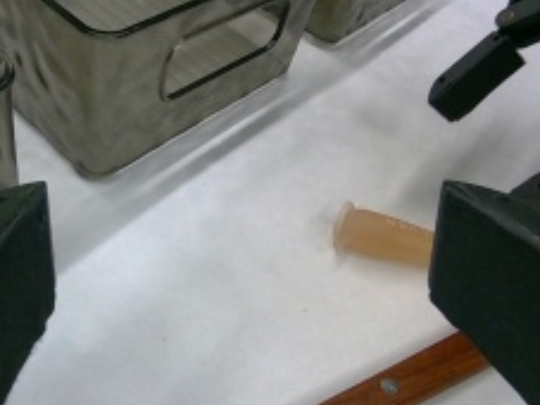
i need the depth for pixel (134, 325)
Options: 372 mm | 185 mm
185 mm
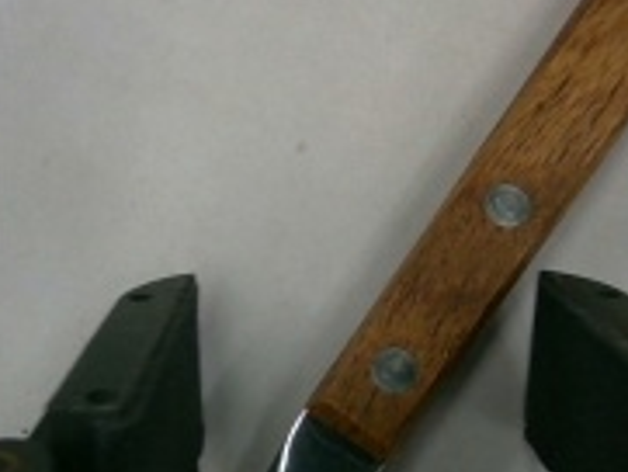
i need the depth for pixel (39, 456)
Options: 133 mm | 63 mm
63 mm
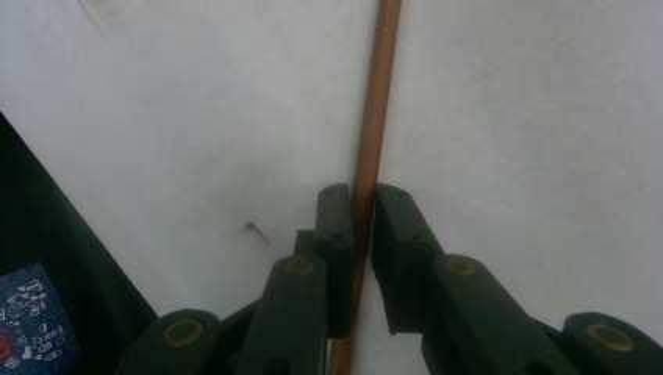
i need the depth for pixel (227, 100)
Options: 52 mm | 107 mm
107 mm
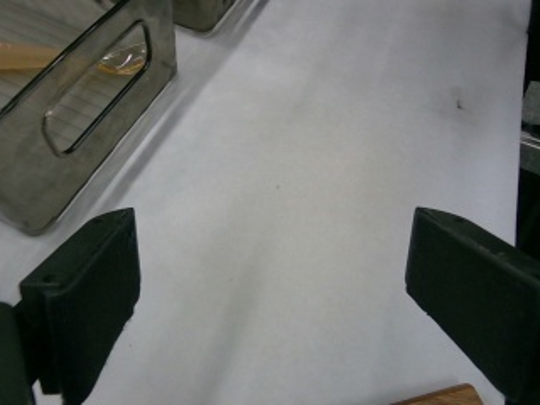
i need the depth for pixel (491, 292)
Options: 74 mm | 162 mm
74 mm
